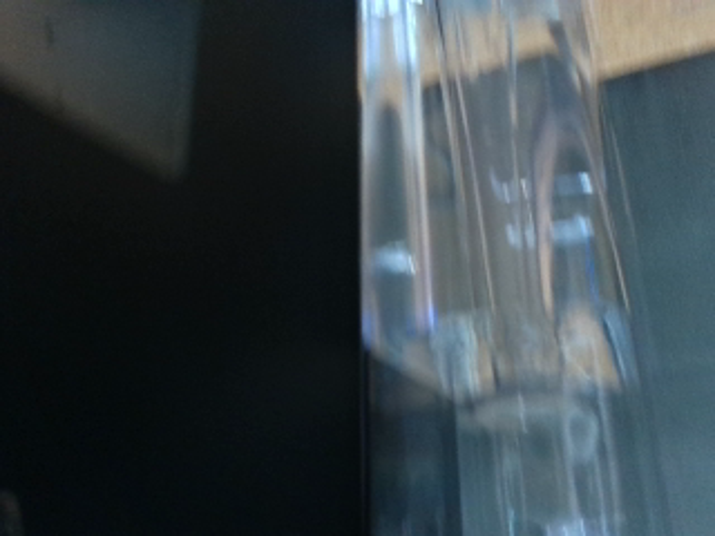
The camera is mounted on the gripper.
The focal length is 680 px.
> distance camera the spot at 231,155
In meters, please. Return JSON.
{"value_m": 0.163}
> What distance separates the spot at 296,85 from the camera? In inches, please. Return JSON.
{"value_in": 7.8}
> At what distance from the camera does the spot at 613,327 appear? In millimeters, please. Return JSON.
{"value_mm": 376}
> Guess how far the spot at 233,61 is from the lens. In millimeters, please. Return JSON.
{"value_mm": 173}
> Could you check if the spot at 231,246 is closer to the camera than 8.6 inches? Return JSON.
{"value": true}
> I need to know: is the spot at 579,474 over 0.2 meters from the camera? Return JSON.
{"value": true}
